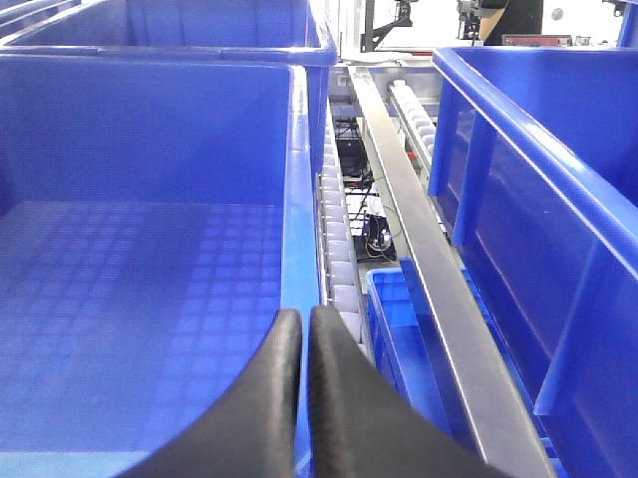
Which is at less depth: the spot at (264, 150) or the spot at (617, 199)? The spot at (617, 199) is closer to the camera.
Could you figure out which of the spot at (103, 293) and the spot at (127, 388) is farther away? The spot at (103, 293).
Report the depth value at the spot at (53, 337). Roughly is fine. Roughly 388 millimetres from the viewpoint.
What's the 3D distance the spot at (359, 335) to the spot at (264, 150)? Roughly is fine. roughly 225 millimetres
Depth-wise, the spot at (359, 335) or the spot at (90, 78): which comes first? That's the spot at (359, 335).
